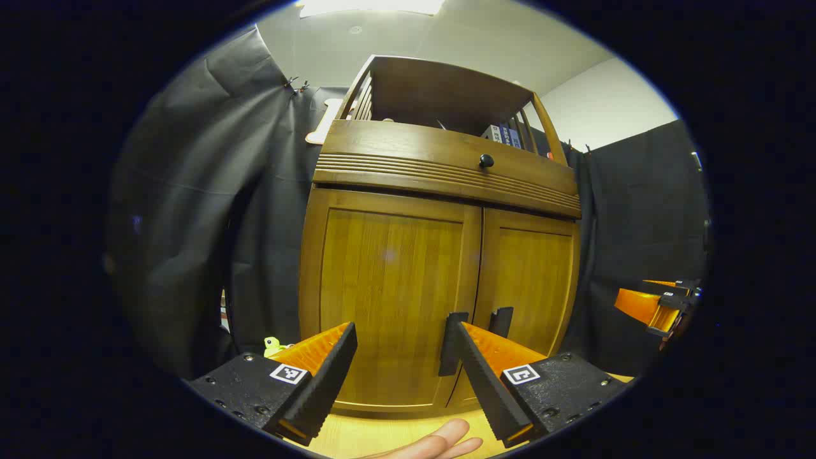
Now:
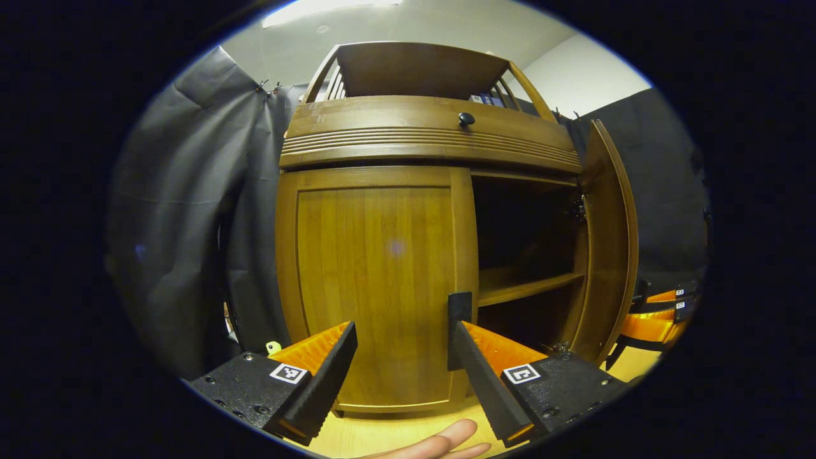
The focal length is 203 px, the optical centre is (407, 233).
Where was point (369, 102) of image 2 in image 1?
[401, 130]
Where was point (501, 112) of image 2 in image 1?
[518, 154]
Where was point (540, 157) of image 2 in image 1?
[544, 200]
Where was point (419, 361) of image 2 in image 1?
[412, 367]
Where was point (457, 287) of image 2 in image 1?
[456, 308]
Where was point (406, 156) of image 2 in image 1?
[429, 191]
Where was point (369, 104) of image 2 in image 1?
[401, 133]
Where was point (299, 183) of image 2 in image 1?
[331, 200]
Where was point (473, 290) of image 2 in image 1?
[469, 311]
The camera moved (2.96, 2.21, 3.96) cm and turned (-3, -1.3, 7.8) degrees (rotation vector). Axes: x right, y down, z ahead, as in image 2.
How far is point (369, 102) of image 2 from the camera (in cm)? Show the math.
Same point in image 1: (401, 130)
Lens distortion: too large to triangulate
Estimated depth ≈ 24.6 cm
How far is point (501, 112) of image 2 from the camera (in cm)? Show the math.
Same point in image 1: (518, 154)
Lens distortion: too large to triangulate
Estimated depth ≈ 26.4 cm
